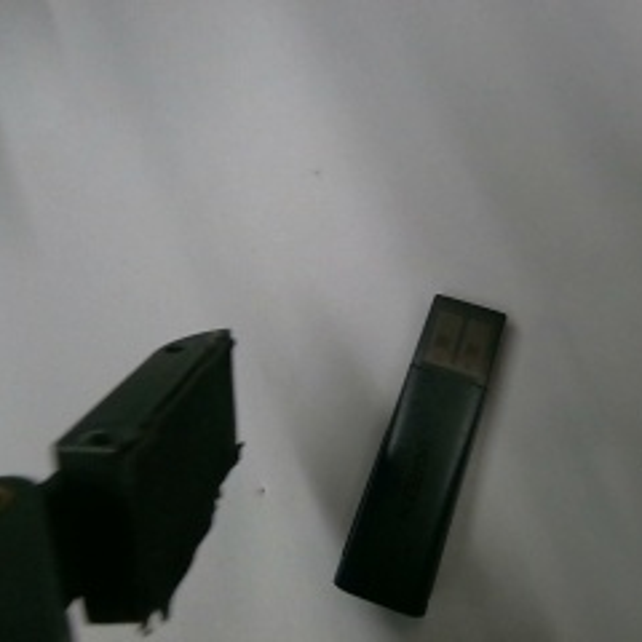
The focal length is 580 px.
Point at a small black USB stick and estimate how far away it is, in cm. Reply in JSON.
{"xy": [429, 464], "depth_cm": 11.4}
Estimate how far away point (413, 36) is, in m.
0.147
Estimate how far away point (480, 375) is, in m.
0.117
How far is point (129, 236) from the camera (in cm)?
14.2
